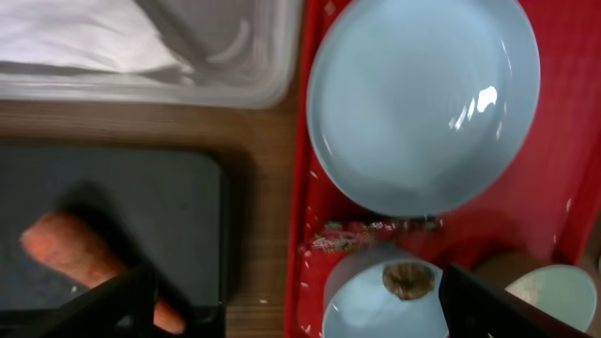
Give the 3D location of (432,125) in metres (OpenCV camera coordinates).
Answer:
(0.110, -0.038, 0.254)

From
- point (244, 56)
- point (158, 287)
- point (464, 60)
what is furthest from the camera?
point (158, 287)

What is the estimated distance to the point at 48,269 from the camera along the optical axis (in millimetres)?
246

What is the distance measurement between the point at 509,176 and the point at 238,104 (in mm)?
255

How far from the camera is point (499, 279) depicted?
0.28 m

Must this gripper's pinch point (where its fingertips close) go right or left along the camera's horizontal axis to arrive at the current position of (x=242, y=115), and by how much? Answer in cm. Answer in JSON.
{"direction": "left", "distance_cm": 4.4}

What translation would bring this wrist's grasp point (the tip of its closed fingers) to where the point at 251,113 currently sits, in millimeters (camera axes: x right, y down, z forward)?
(-37, -78, 140)

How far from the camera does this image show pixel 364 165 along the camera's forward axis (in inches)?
10.08

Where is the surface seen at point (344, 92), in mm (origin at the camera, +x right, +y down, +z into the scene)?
(33, -60, 234)

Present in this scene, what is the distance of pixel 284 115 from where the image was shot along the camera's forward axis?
239mm

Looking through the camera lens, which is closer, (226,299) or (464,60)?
(464,60)

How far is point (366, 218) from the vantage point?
27.2cm

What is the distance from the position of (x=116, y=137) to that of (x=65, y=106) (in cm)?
3.8

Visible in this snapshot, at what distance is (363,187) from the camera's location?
0.26 metres

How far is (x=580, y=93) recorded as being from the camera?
268mm

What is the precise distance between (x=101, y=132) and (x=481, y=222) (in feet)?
1.11

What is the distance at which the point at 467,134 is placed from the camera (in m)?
0.26

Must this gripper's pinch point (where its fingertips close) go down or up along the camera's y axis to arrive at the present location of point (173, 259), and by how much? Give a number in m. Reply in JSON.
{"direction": "down", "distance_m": 0.042}

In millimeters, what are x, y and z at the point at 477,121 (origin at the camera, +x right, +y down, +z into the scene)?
(150, -41, 257)

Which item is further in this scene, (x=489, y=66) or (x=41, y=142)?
(x=489, y=66)

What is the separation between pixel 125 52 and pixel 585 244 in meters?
0.46

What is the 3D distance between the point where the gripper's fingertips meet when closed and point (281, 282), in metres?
0.20

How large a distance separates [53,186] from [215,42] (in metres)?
0.16

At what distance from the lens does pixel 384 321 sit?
0.31 meters

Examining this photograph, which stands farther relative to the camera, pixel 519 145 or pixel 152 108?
pixel 519 145

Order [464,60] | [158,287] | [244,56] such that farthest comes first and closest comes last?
[158,287] > [464,60] > [244,56]

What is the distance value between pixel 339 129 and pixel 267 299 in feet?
0.57
